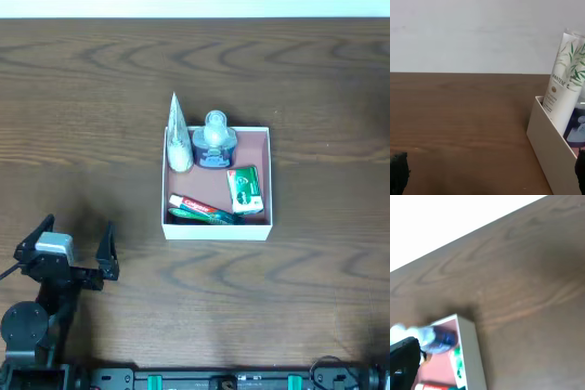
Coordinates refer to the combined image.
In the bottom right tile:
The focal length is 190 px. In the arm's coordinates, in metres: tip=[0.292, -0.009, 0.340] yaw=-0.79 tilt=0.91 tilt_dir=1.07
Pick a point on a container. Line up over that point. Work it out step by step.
Container: at (469, 349)
Where the gripper would land: (564, 367)
Offset right in the image ≈ -0.197 m
Offset up in the image ≈ 0.036 m
Image right, in the arm's axes = (cos(yaw), sin(yaw)) = (cos(-0.79), sin(-0.79)) = (0.704, -0.710)
Image up, in the arm's axes = (-sin(yaw), cos(yaw)) = (0.710, 0.704)
Move = offset right × image right + offset up × image up = -0.197 × (0.704, -0.710) + 0.036 × (0.710, 0.704) = (-0.113, 0.165) m
New position = tip + move = (0.292, -0.009) + (-0.113, 0.165) = (0.179, 0.156) m
Distance to move = √((-0.113)² + 0.165²) = 0.200 m
Lined up before the move (within 0.02 m)? 0.200 ≥ 0.02, so no
